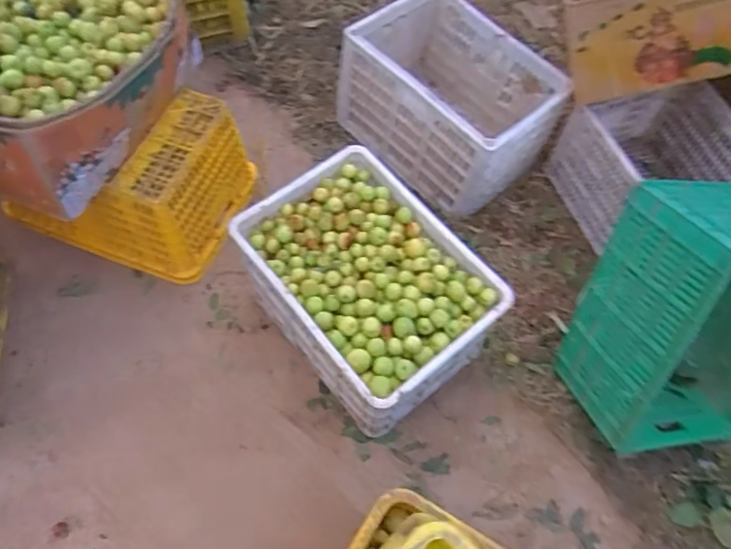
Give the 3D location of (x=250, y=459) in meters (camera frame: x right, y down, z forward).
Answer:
(-0.243, 0.391, 1.198)

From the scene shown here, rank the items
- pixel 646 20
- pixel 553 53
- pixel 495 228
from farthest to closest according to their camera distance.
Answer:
pixel 553 53 > pixel 495 228 > pixel 646 20

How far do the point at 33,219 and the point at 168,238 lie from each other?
0.40 metres

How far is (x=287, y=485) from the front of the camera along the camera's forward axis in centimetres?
117.9

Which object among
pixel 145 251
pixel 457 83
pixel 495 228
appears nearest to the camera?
pixel 145 251

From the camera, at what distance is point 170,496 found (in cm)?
115.7

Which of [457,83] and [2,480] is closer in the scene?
[2,480]

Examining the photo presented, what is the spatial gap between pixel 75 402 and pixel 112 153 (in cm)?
54.1

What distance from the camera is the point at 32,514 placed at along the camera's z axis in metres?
1.11

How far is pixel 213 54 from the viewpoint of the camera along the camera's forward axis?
1.83 meters

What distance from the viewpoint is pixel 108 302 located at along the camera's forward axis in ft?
4.44

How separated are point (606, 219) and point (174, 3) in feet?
3.82

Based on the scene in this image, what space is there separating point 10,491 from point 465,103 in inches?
59.09

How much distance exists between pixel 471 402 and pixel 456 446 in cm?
10.4

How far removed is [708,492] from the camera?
1231 millimetres

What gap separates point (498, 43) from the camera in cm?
149.1

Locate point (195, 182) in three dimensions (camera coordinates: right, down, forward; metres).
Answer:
(-0.375, -0.203, 1.271)

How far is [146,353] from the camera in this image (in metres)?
1.29

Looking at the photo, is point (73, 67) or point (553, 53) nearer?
point (73, 67)

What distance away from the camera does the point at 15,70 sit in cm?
102.3

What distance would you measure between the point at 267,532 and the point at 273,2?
1.68 m

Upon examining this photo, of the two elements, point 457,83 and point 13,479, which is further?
point 457,83

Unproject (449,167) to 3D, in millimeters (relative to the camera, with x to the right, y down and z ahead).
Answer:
(211, -266, 1434)
